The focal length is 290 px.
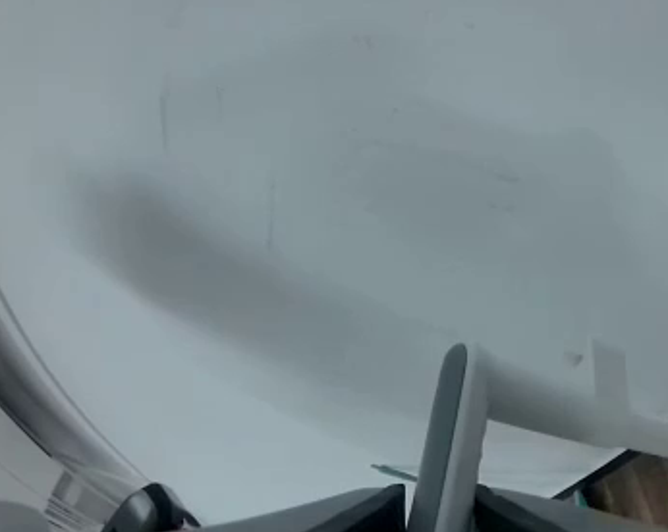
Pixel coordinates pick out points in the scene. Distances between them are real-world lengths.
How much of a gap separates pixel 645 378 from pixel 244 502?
1750 millimetres

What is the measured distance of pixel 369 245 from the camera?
38.9 cm

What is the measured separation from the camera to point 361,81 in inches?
11.96

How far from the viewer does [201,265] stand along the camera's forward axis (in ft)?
1.622

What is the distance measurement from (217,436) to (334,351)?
0.616 meters

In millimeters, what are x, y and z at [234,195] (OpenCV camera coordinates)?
(-133, -95, 416)

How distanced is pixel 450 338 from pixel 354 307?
0.159 metres

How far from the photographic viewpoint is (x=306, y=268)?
437mm

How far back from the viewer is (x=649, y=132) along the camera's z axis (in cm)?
20.2

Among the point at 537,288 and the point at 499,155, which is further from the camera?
the point at 537,288

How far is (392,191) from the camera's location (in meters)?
0.348

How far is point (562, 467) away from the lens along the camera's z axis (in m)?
0.511

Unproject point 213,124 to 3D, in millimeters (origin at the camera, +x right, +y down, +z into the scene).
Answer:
(-155, -177, 376)

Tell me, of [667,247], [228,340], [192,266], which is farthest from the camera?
[228,340]

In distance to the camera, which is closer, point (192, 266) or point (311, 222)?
point (311, 222)

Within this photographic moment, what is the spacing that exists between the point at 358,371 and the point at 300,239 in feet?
0.849

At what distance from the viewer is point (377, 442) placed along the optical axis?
0.628 meters
